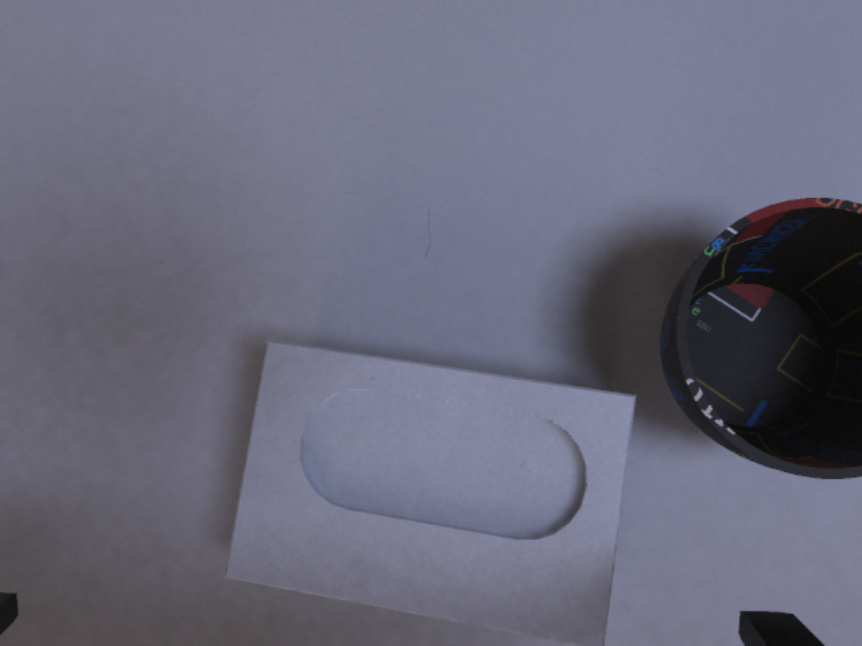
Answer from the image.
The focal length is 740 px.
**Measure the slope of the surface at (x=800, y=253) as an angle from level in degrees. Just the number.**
79

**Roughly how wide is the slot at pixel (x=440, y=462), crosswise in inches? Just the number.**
0.9

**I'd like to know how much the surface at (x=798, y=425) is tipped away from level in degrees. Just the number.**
73

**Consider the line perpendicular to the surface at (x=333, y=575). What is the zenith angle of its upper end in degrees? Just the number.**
0

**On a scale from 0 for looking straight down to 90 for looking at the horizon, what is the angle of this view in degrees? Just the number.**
9

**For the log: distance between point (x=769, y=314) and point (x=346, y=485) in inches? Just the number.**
4.0

